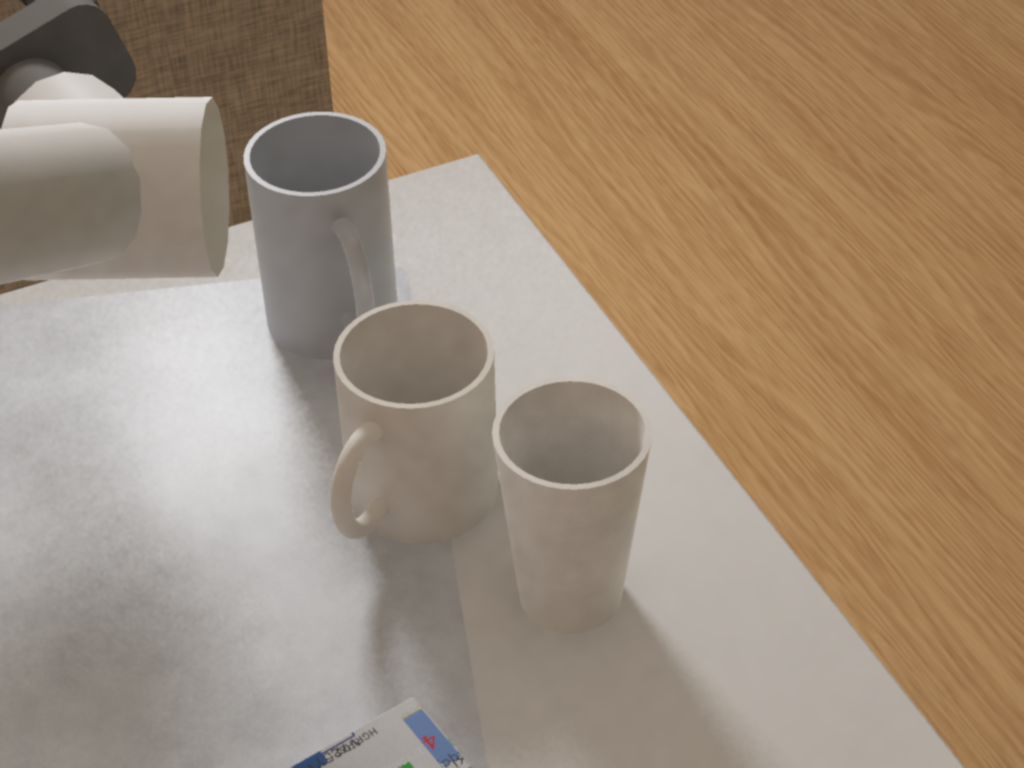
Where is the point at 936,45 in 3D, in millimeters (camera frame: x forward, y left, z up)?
(2337, -543, 433)

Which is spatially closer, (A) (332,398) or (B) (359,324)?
(B) (359,324)

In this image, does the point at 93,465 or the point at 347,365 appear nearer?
the point at 347,365

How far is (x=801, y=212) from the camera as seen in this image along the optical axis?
209.0cm

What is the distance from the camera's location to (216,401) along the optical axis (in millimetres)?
999

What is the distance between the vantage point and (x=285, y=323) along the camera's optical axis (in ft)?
3.325

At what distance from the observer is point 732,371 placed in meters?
1.898

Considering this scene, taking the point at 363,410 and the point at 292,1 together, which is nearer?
the point at 363,410

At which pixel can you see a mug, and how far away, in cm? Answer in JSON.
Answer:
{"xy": [320, 229], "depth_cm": 95.9}

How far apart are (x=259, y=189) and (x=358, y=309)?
8.1cm

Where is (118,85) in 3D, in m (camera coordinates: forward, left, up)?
(0.923, 0.199, 0.151)

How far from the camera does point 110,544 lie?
0.924m

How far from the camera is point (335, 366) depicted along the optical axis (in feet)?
2.878

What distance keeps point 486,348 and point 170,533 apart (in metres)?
0.190

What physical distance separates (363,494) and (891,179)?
135.8 centimetres

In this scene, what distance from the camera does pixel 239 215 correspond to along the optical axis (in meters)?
1.515

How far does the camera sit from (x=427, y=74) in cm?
230.7

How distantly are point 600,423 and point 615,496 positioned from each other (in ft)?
0.190
